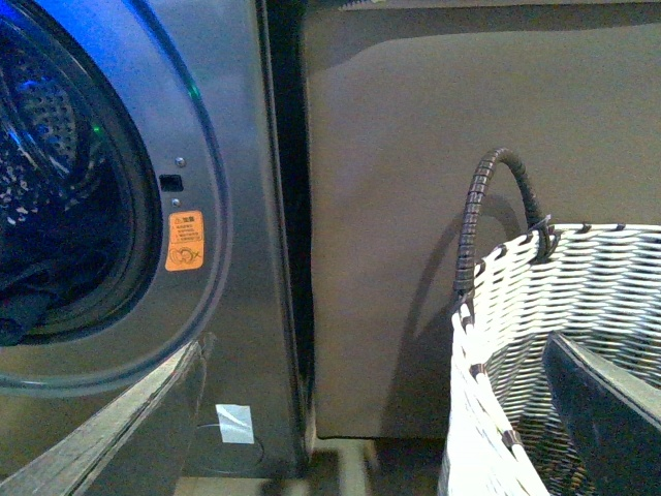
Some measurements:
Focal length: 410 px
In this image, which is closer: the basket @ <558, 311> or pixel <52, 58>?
Pixel <52, 58>
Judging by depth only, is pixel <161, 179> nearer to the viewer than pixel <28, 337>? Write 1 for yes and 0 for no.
1
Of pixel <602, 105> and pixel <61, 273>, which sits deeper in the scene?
Pixel <61, 273>
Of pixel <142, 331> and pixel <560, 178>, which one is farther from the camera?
Pixel <142, 331>
